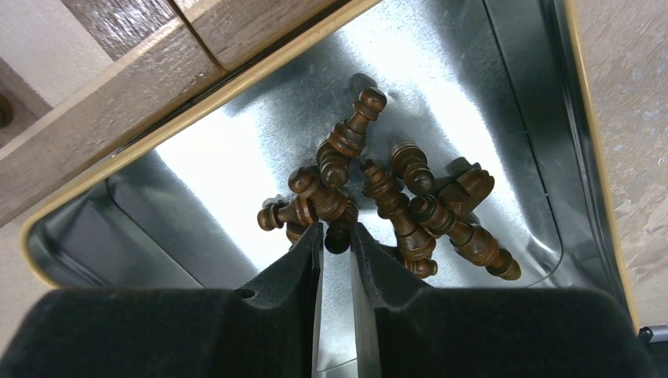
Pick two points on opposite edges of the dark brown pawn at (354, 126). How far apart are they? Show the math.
Actual size ≈ 2.8 cm
Edge pixels: (340, 151), (377, 90)
Size in pixels = √((377 − 340)² + (151 − 90)²) = 71 px
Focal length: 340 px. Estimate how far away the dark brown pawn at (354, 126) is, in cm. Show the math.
Distance = focal length × actual size ÷ size in pixels = 340 × 2.8 ÷ 71 = 13.4 cm
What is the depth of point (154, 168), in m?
0.154
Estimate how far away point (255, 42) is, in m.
0.113
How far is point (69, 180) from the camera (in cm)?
13.5
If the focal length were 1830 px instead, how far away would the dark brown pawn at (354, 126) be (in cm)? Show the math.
Distance = focal length × actual size ÷ size in pixels = 1830 × 2.8 ÷ 71 = 72.2 cm
